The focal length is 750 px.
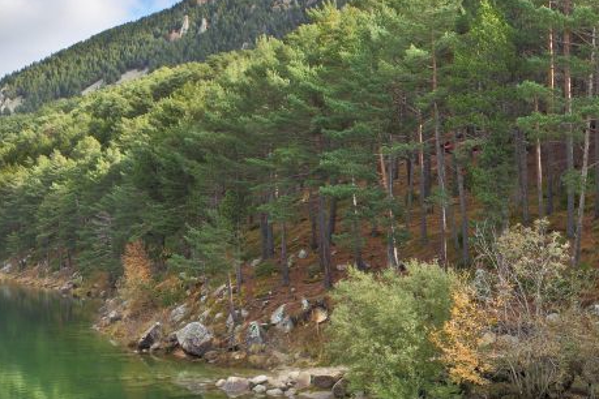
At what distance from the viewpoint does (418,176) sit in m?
69.4

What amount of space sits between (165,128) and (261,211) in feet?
69.8

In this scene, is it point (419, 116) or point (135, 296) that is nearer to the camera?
point (419, 116)

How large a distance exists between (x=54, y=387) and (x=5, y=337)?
22.8 metres

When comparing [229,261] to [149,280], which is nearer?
[229,261]

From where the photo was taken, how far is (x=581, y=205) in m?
41.0

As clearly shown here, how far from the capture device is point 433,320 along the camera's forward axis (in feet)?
115

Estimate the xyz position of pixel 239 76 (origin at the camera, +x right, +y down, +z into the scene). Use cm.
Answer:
(-517, -1033, 6345)

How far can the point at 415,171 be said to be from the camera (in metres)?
69.9

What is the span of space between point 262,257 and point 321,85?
1998cm

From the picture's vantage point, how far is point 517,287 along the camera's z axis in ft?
119

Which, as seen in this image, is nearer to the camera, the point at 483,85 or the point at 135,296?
the point at 483,85

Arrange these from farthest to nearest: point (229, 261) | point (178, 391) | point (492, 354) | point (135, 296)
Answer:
point (135, 296), point (229, 261), point (178, 391), point (492, 354)

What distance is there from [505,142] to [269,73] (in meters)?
17.4

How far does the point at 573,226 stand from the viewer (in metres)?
46.3

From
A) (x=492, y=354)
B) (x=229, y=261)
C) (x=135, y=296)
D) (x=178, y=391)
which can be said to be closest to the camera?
(x=492, y=354)

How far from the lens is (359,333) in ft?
114

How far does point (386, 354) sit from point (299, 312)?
1686cm

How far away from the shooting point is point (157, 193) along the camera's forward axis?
72.7 meters

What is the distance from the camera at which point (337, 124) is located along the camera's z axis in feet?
175

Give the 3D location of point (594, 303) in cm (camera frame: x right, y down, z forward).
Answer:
(1445, 517, 3761)

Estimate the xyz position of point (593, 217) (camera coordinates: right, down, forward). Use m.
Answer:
(19.31, 1.26, 50.86)

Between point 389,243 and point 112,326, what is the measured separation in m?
29.8
